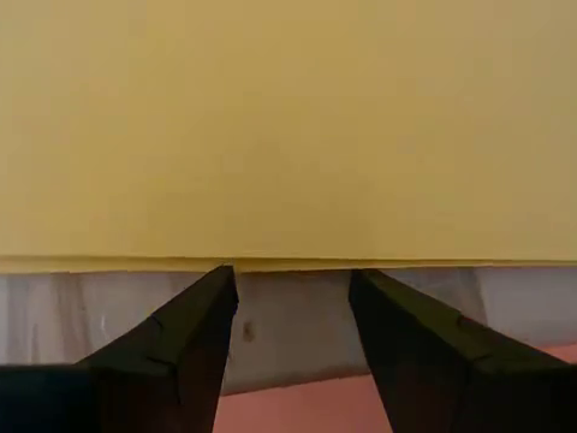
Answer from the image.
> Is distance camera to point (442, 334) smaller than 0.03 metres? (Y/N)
N
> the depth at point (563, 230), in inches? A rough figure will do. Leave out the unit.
4
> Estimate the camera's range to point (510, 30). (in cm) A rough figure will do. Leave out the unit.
12
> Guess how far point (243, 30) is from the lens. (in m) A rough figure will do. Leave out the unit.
0.12
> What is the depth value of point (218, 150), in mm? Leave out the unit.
117
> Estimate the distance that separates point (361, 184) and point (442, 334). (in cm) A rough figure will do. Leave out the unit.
5
